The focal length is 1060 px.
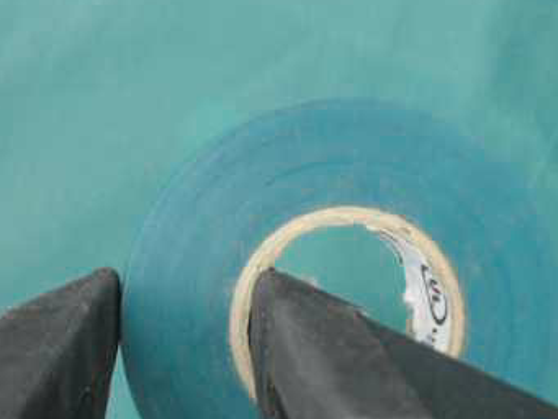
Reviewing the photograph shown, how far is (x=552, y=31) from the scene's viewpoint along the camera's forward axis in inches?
15.04

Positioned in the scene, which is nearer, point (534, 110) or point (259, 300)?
point (259, 300)

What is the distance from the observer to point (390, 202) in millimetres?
155

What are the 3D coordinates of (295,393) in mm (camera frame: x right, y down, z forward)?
(2, 17, 100)

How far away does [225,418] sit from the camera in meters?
0.15

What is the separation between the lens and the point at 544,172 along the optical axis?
38.0 cm

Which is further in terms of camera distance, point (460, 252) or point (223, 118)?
point (223, 118)

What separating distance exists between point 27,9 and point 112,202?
0.232ft

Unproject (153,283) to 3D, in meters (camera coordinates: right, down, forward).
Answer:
(-0.018, 0.010, 0.149)

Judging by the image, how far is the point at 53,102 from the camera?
0.35 metres

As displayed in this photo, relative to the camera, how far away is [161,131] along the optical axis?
0.36 m

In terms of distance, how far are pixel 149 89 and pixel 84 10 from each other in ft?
0.11

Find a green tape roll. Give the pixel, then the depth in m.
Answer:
(326, 167), 0.153 m

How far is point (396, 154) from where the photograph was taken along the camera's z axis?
15.5 cm

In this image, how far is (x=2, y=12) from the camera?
353 millimetres

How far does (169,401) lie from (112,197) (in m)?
0.21

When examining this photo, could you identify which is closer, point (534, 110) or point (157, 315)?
point (157, 315)
